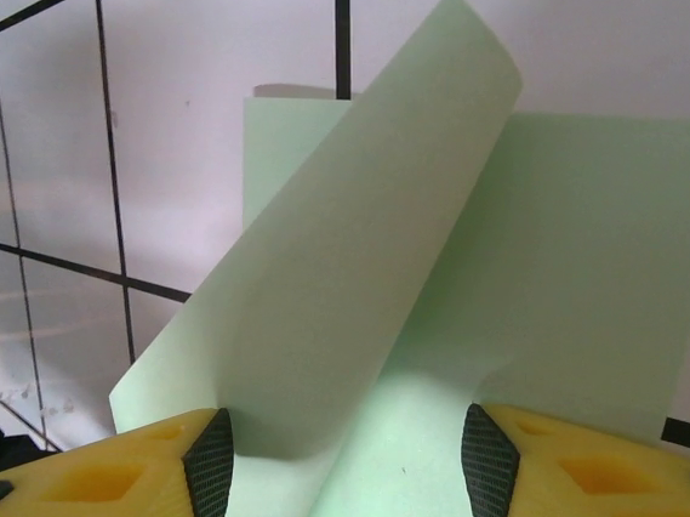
Compare point (669, 319) with the sheet @ (437, 310): which one is closer to the camera?
It's point (669, 319).
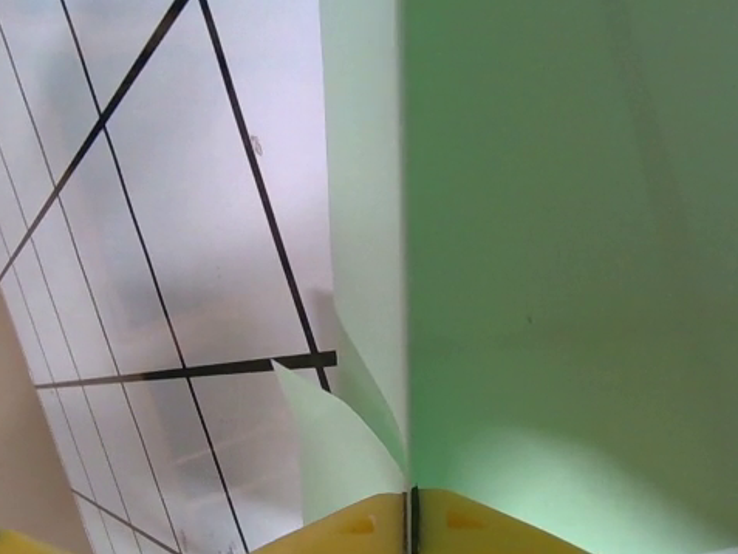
Compare point (372, 424) with the paper @ (601, 232): which one is closer to the camera?
It's the paper @ (601, 232).
